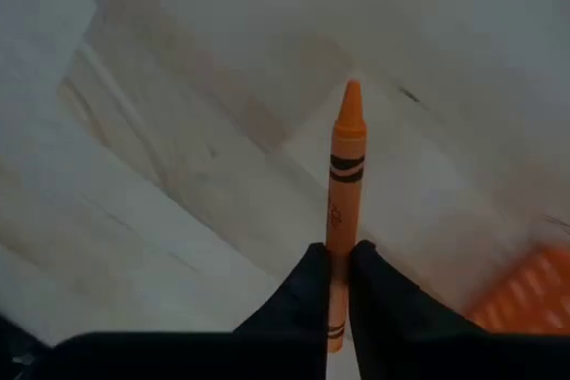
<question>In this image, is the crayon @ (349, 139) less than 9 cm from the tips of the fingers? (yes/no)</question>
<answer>Yes.</answer>
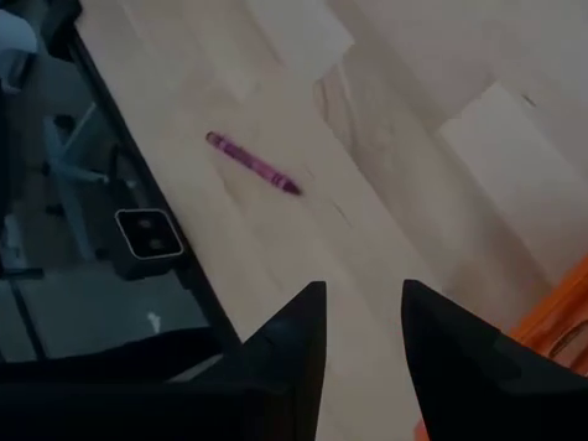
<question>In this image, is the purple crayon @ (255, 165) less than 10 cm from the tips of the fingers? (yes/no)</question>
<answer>No.</answer>
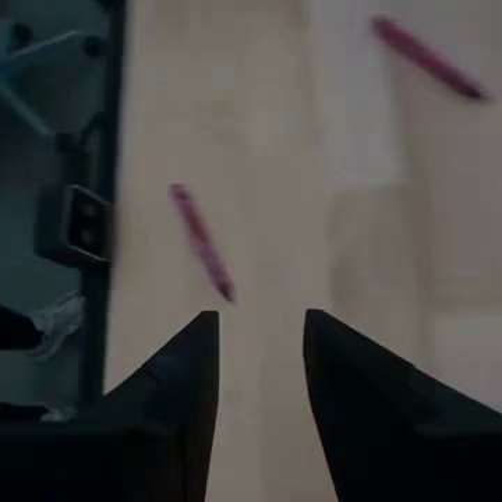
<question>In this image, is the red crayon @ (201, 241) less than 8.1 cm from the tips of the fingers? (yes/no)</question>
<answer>No.</answer>
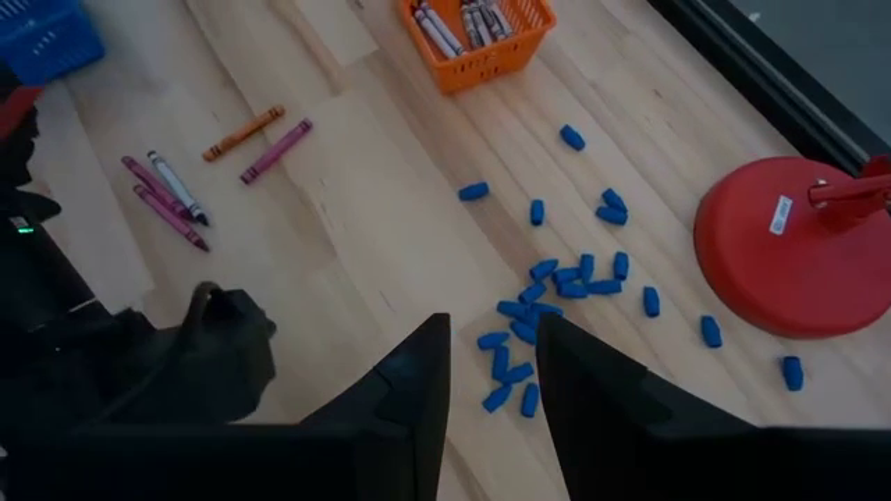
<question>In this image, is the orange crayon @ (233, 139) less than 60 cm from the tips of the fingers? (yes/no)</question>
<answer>Yes.</answer>
